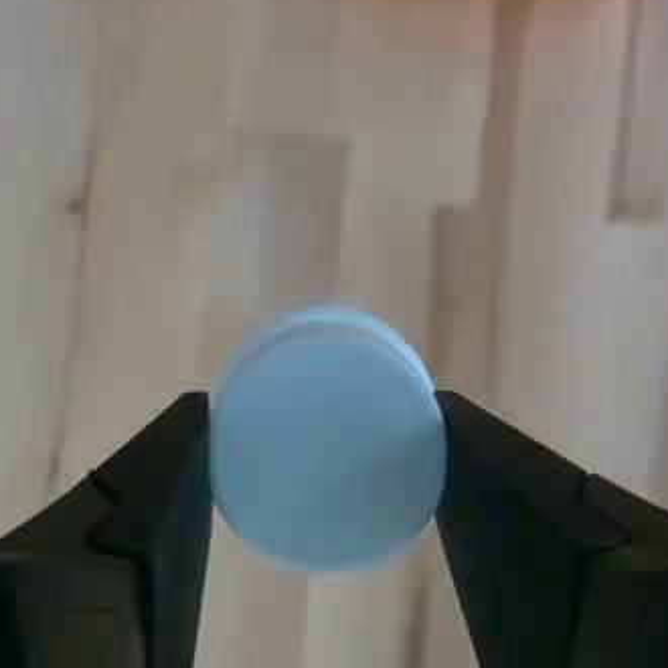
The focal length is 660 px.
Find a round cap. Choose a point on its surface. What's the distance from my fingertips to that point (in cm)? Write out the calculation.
Where the fingertips would meet: at (335, 433), depth: about 10.9 cm
Round cap: at (326, 413), depth: about 9.0 cm
Forward = object depth - fingertip depth = 9.0 - 10.9 = -1.9 cm
Right of the fingertips: about -0.3 cm
Down from the fingertips: about -0.6 cm
Straight-line distance = sqrt(forward^2 + right^2 + down^2) = sqrt((-1.9)^2 + (-0.3)^2 + (-0.6)^2) = 2.0 cm
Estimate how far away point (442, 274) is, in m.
0.22
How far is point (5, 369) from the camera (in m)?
0.23
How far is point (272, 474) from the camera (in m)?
0.09
